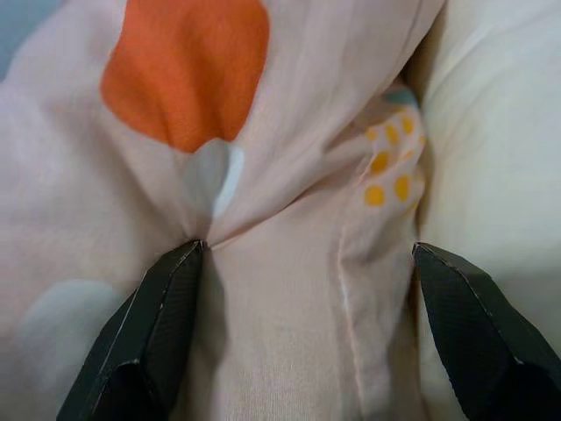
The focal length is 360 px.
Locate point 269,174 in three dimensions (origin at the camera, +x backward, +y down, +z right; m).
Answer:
(-0.106, -0.010, -0.003)

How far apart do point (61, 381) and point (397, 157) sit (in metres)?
0.118

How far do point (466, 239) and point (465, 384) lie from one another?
1.87 inches

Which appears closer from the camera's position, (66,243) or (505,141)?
(66,243)

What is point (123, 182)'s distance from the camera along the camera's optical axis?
3.72 inches

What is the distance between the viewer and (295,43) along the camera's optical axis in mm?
111

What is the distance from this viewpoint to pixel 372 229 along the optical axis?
0.110 metres

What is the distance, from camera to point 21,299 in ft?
0.265

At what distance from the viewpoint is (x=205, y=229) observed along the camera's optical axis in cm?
10.7

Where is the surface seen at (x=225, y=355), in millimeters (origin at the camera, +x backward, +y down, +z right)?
(-93, 39, -14)

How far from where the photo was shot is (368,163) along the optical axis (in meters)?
0.119

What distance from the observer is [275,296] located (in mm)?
100

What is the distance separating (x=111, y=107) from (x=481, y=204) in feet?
0.384

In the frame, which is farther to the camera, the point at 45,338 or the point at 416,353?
the point at 416,353

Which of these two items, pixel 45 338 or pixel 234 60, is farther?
pixel 234 60

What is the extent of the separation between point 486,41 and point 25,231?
17.5 centimetres

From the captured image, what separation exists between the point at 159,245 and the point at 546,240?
10.8cm

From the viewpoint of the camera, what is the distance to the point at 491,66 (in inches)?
5.48

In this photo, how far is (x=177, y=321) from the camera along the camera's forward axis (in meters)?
0.084

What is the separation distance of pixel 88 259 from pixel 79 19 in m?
0.075

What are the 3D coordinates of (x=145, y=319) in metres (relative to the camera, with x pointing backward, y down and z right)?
(-0.073, 0.023, -0.028)
